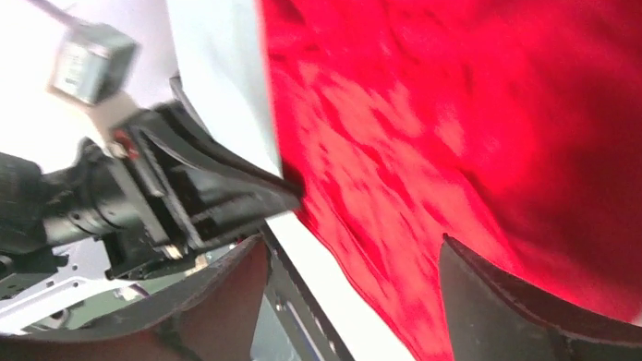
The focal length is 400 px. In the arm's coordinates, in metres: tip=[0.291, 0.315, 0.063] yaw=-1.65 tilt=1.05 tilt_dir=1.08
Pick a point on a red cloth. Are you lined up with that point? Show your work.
Red cloth: pixel (509, 108)
Going straight down, the gripper lands at: (449, 204)
Gap right in the picture ≈ 0.020 m
Gap up in the picture ≈ 0.049 m
Picture right, in the arm's axes = (cos(yaw), sin(yaw)) = (cos(-1.65), sin(-1.65)) = (-0.079, -0.997)
Picture up, in the arm's axes = (-sin(yaw), cos(yaw)) = (0.997, -0.079)
Move = gap right × picture right + gap up × picture up = 0.020 × (-0.079, -0.997) + 0.049 × (0.997, -0.079) = (0.047, -0.024) m
New position = tip + move = (0.291, 0.315) + (0.047, -0.024) = (0.338, 0.291) m
Distance to move = √(0.047² + (-0.024)²) = 0.053 m
Lined up (within 0.02 m)? 0.053 ≥ 0.02, so no
